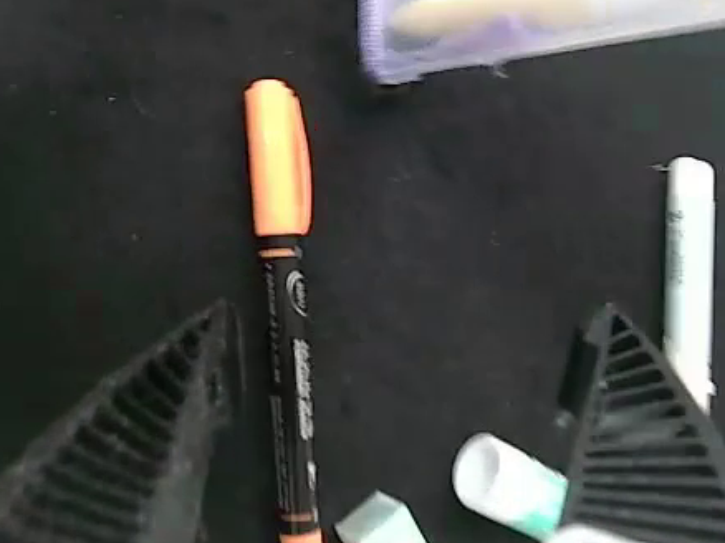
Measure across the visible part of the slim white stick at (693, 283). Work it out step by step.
Actual span ≈ 1.7 cm
Opposite edges: (664, 283), (712, 283)
Apparent span = 712 - 664 = 48 px
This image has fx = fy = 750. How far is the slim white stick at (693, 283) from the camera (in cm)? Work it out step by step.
Depth = focal length × actual span / apparent span = 750 × 1.7 / 48 = 26.6 cm
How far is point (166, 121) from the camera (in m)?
0.20
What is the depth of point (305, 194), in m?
0.19
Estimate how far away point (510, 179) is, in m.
0.24
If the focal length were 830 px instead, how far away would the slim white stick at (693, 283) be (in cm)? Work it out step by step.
Depth = focal length × actual span / apparent span = 830 × 1.7 / 48 = 29.4 cm
